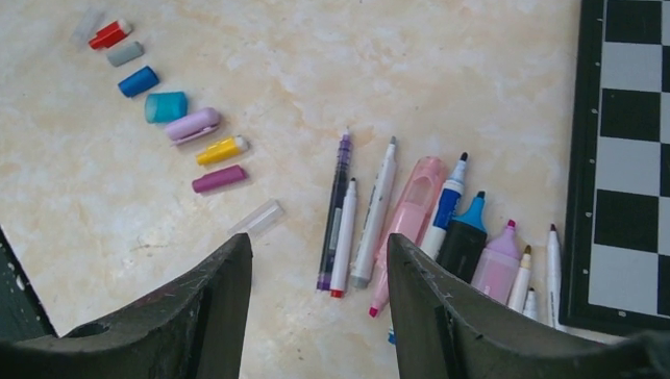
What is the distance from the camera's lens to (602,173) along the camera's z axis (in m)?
0.285

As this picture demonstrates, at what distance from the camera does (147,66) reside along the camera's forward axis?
38.6 cm

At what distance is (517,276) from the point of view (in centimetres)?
28.9

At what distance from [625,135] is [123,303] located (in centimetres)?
37.4

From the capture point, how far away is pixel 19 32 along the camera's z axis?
445 millimetres

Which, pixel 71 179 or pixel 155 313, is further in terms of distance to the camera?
pixel 71 179

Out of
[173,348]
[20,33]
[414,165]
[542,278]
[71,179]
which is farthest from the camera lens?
[20,33]

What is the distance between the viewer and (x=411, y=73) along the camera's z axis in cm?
35.2

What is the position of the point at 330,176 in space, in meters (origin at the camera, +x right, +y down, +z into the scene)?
(-0.003, -0.010, 0.341)

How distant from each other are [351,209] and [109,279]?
0.198 metres

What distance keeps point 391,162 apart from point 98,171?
248mm

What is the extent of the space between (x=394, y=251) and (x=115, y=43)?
0.392 m

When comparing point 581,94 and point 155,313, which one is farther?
point 581,94

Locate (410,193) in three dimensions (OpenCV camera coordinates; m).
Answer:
(0.052, 0.002, 0.316)

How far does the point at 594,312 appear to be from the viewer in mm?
264

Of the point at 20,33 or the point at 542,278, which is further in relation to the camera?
the point at 20,33

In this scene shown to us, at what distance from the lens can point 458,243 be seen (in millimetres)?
293

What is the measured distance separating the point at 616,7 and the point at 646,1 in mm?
20

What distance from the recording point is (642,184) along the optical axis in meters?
0.279

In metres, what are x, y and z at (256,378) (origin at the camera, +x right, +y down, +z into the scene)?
(-0.054, 0.129, 0.309)

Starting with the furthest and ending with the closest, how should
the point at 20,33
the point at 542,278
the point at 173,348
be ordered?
the point at 20,33
the point at 542,278
the point at 173,348

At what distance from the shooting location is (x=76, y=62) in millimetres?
420

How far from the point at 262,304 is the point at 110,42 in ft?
0.933
